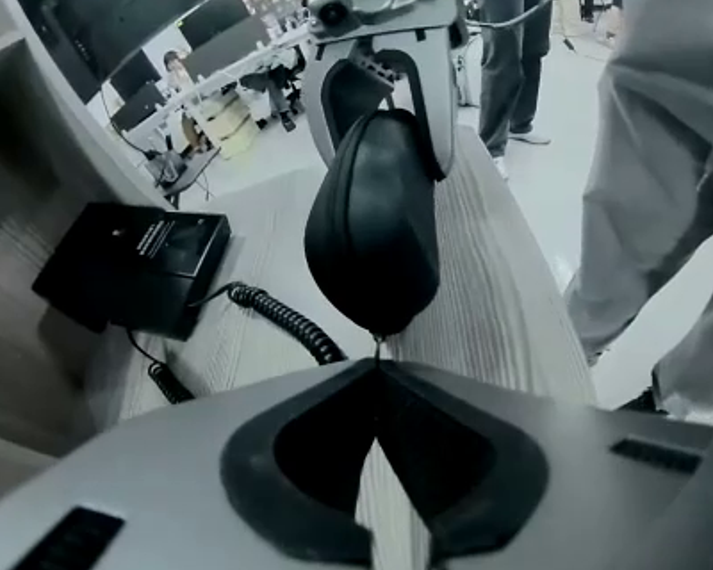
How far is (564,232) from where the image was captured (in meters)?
0.888

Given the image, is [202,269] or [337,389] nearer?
[337,389]

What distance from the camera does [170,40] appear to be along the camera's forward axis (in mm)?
1478

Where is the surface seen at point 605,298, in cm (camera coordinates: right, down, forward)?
(44.0, 4.5, 37.7)

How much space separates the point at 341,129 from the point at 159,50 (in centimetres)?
297.5

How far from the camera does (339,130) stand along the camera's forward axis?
17.5 centimetres

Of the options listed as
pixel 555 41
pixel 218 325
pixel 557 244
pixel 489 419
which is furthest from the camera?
pixel 555 41

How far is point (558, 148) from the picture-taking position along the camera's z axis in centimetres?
106.5

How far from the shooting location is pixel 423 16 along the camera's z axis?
10.5 cm

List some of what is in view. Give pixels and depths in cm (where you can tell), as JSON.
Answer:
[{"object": "glasses case", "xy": [371, 223]}, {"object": "table", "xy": [510, 294], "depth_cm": 13.5}, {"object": "coiled cord", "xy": [278, 321]}, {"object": "black box", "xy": [138, 268], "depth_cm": 20.3}]

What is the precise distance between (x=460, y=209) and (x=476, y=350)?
0.098 m

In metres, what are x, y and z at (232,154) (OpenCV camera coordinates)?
(-1.338, -1.334, 2.479)

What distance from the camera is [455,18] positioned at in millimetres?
100

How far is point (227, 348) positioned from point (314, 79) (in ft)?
0.675

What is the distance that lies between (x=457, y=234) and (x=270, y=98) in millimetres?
2750

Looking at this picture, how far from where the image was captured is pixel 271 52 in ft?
4.907

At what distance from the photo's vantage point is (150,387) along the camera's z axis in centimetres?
19.6

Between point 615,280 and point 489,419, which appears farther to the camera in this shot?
point 615,280
